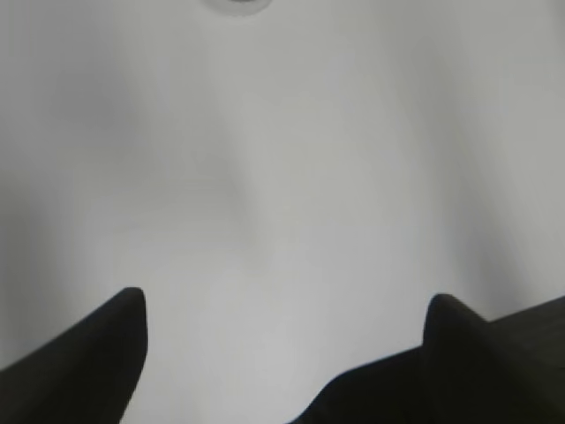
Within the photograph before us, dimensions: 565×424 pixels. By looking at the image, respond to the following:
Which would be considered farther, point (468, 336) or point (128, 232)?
point (128, 232)

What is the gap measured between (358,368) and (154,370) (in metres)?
0.151

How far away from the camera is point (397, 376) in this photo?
0.340m

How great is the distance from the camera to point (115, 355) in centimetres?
9.1

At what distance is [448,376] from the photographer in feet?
0.319

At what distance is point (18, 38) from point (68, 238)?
5.94 inches

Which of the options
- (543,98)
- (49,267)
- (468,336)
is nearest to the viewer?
(468,336)

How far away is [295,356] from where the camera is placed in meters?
0.328

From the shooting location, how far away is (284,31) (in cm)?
36.1

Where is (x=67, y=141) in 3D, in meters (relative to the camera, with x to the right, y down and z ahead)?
(-0.155, -0.040, 0.315)

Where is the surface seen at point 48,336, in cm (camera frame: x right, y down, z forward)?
(-15.9, 9.5, 29.8)

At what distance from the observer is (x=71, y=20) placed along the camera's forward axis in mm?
327

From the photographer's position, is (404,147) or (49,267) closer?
(49,267)

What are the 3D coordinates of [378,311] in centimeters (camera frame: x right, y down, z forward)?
(7.6, 9.0, 34.4)

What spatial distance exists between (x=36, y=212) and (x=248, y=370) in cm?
18.8

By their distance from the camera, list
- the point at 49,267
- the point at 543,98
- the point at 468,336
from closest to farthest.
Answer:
the point at 468,336
the point at 49,267
the point at 543,98

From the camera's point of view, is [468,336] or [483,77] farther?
[483,77]

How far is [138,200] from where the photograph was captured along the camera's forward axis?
32.0 centimetres

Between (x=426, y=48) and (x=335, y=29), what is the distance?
0.083 meters

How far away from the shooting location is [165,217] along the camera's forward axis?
0.322 m

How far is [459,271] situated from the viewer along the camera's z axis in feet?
1.184

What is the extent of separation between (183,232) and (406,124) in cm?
20.5

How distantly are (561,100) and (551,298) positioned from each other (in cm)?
17.9
